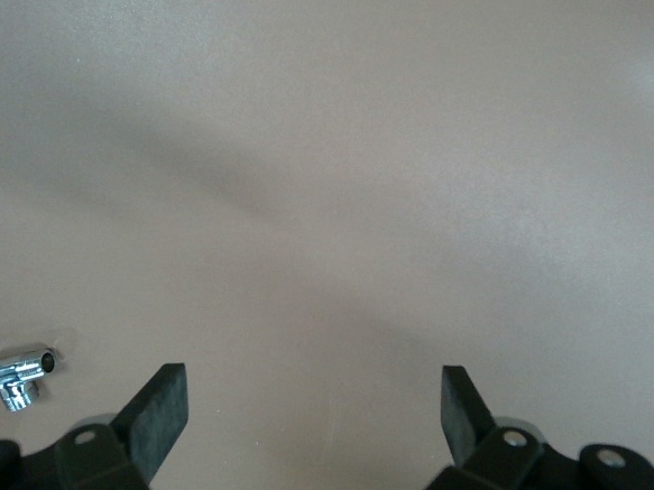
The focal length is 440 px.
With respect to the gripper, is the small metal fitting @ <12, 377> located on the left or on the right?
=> left
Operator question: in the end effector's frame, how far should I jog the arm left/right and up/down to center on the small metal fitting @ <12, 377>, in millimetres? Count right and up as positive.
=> (-218, -55)
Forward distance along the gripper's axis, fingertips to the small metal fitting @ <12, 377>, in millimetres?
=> 130
